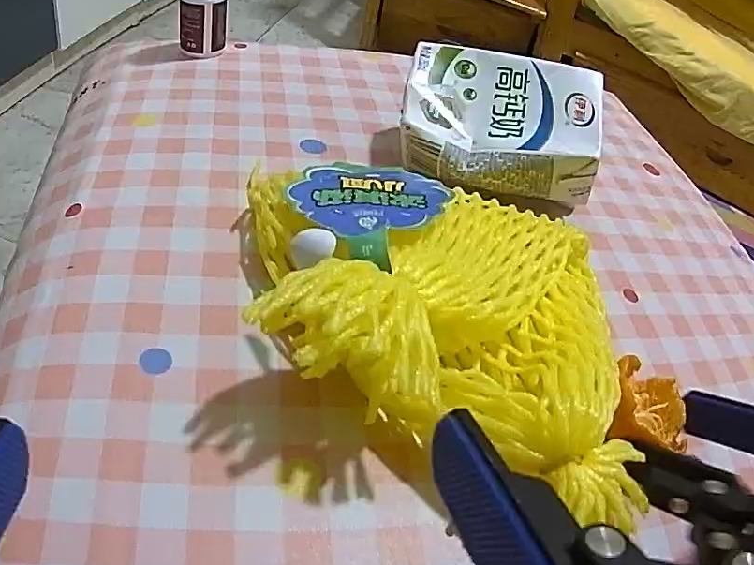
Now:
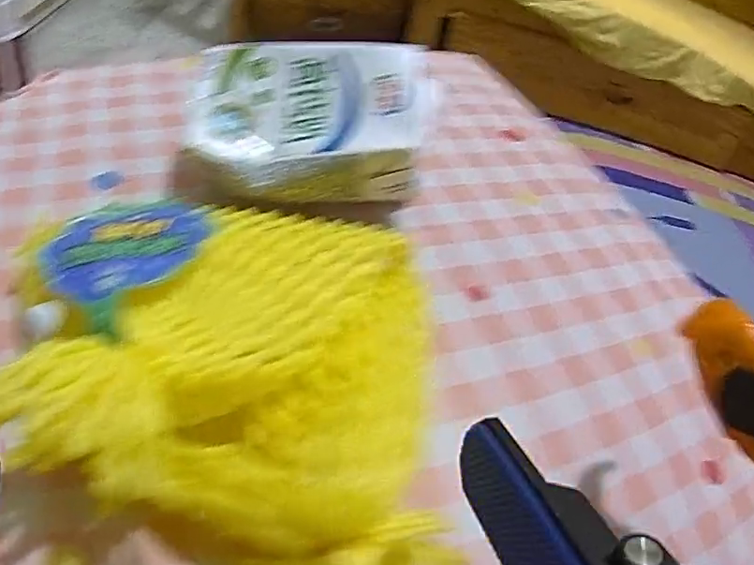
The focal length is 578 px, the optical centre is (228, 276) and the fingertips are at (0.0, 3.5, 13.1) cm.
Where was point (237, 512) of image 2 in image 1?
[486, 425]
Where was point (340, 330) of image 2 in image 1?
[543, 297]
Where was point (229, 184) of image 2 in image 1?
[440, 164]
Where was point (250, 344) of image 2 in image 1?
[486, 292]
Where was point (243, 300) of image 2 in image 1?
[475, 257]
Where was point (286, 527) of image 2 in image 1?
[524, 442]
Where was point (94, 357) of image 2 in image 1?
[375, 277]
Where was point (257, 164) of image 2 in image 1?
[465, 151]
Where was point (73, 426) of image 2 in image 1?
[367, 330]
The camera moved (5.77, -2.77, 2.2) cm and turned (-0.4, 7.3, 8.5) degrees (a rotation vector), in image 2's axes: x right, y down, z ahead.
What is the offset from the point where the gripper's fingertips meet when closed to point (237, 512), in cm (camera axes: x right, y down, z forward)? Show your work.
In image 1: (486, 425)
Lens distortion: too large to triangulate
Estimated depth ~ 14.3 cm
Right of the camera ~ 0.2 cm
Down from the camera ~ 6.2 cm
From the fingertips = (right, down, depth) - fingertips = (0.2, 6.2, 14.3) - (0.0, 3.5, 13.1) = (0.2, 2.7, 1.2) cm
Between the fingers? no
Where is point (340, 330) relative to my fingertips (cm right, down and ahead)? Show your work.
In image 1: (543, 297)
Lens distortion: too large to triangulate
Estimated depth ~ 18.7 cm
Right of the camera = (x - centre x) * depth / focal length = (340 - 228) * 18.7 / 578 = 3.6 cm
Down from the camera = (y - centre y) * depth / focal length = (330 - 276) * 18.7 / 578 = 1.7 cm
From the fingertips = (right, down, depth) - fingertips = (3.6, 1.7, 18.7) - (0.0, 3.5, 13.1) = (3.6, -1.8, 5.6) cm
Between the fingers? no
